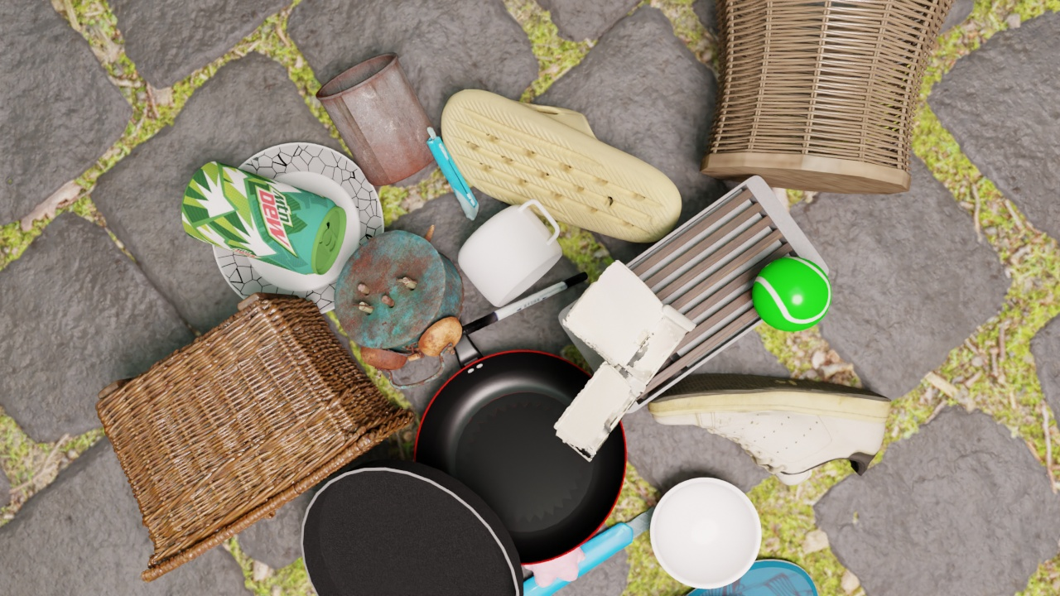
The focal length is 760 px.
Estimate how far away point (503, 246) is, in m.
0.734
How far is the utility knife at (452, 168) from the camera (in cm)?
78.2
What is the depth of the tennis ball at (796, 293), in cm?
65.7
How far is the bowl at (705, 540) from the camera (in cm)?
78.0
